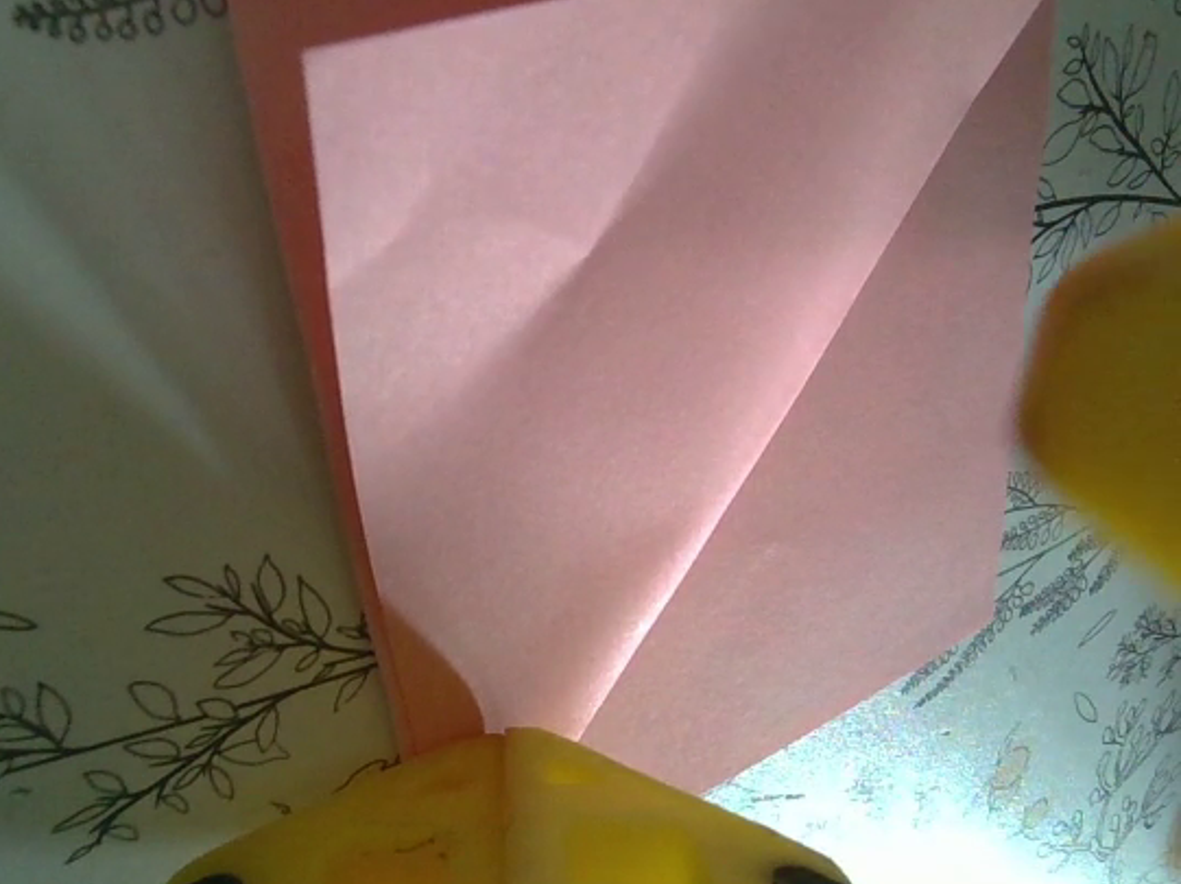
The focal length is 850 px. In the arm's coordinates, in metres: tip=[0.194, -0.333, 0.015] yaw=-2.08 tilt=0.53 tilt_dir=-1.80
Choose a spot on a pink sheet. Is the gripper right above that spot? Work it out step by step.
Pink sheet: pixel (621, 282)
Spot straight below the gripper: (500, 769)
Gap right in the picture ≈ 0.012 m
Gap up in the picture ≈ 0.052 m
Picture right, in the arm's axes = (cos(yaw), sin(yaw)) = (cos(-2.08), sin(-2.08)) = (-0.487, -0.873)
Picture up, in the arm's axes = (-sin(yaw), cos(yaw)) = (0.873, -0.487)
Move = gap right × picture right + gap up × picture up = 0.012 × (-0.487, -0.873) + 0.052 × (0.873, -0.487) = (0.040, -0.036) m
New position = tip + move = (0.194, -0.333) + (0.040, -0.036) = (0.234, -0.369) m
Length of the move = √(0.040² + (-0.036)²) = 0.054 m
Lined up (within 0.02 m)? 0.054 ≥ 0.02, so no
